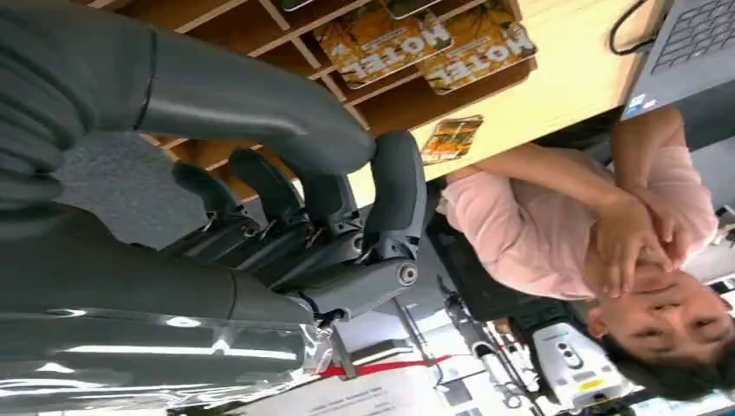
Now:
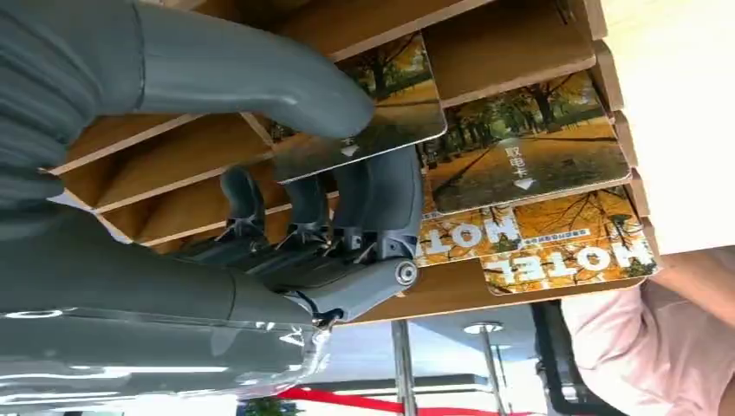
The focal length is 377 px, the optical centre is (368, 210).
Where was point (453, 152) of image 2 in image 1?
out of view
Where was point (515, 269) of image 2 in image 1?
[447, 78]
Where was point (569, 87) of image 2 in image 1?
out of view
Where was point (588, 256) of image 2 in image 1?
[492, 59]
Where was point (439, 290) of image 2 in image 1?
[394, 125]
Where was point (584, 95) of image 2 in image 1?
out of view
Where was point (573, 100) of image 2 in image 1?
out of view
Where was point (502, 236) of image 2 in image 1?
[436, 45]
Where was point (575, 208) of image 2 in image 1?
[475, 31]
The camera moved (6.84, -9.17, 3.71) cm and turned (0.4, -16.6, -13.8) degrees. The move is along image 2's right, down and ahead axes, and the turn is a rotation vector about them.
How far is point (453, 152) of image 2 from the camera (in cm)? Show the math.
Match in image 1: out of view, so can't triangulate
Depth ~ 16.4 cm
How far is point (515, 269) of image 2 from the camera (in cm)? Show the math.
Match in image 1: (447, 78)
Lens distortion: small
Without the rotation = (447, 78) rotated by (-0.4, 16.6, 13.8) degrees = (605, 104)
Parallax in y = 104 - 269 = -165 px
Pixels from centre = 104 - 210 = -106 px
Depth = (focal length * move down - pixels from centre * move ahead) / parallax = (377 * (-9.17) - (-106) * 3.71) / (-165) = (-3457.09 - (-393.26)) / (-165) = -3063.83 / (-165) = 18.6 cm
